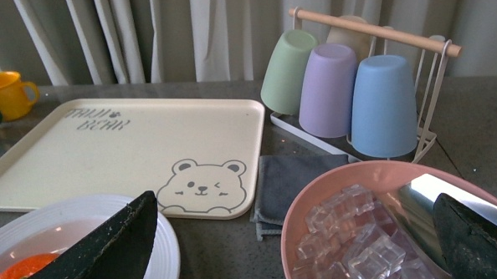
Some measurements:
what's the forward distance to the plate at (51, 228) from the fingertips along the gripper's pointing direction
about 6.9 inches
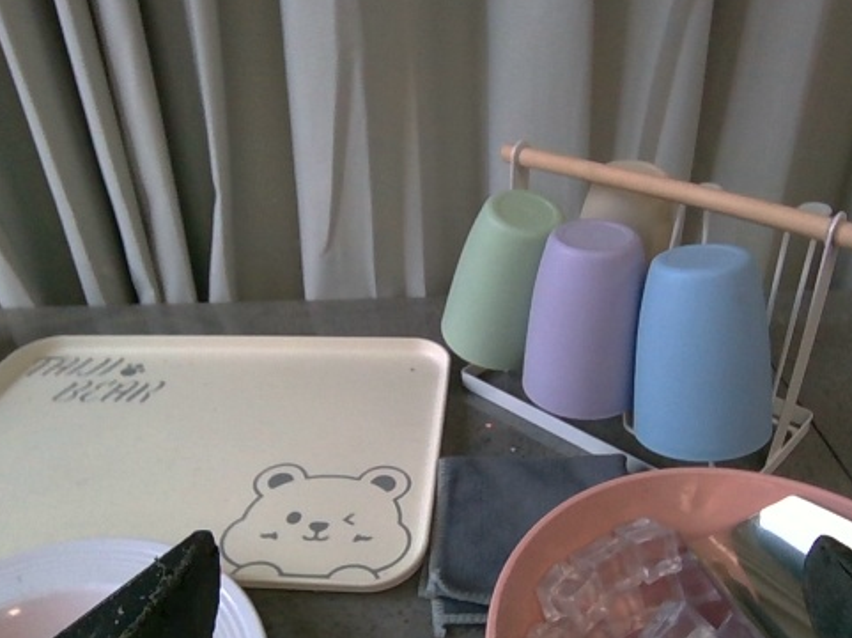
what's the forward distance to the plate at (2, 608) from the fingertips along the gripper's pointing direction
about 6.9 inches
